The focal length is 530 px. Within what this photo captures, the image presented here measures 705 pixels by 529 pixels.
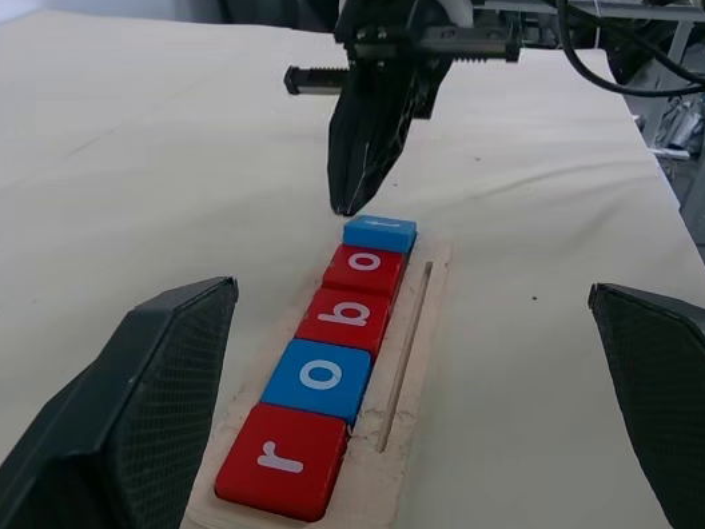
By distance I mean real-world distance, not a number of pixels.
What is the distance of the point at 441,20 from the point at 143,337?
216 millimetres

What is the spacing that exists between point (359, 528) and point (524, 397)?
8.6cm

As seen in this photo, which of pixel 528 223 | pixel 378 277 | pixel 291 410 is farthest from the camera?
pixel 528 223

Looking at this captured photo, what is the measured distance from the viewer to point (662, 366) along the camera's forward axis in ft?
0.25

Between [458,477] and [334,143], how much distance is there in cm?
14.6

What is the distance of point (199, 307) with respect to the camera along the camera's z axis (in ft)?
0.28

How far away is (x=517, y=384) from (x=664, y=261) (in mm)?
134

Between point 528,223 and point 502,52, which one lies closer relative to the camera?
point 502,52

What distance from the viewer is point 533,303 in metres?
0.24

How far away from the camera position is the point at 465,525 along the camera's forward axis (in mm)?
155

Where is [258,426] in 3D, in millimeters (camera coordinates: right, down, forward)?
(-28, 50, 162)

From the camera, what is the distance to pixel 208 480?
0.16 meters

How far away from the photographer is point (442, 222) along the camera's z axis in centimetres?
30.3

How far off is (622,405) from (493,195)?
0.26 meters

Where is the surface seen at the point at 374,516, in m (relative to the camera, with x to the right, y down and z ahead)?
(0.006, 0.070, 0.144)

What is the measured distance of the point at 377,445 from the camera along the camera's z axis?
162 millimetres

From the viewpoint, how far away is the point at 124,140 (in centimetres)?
40.2

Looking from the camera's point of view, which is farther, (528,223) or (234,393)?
(528,223)

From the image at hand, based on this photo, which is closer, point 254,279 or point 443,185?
point 254,279

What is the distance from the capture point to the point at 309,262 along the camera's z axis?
0.27m

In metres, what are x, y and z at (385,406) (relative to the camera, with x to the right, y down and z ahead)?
(0.011, 0.047, 0.175)

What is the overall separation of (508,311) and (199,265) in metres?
0.15

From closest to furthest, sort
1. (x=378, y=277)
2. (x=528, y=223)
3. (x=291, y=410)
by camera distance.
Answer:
(x=291, y=410) < (x=378, y=277) < (x=528, y=223)
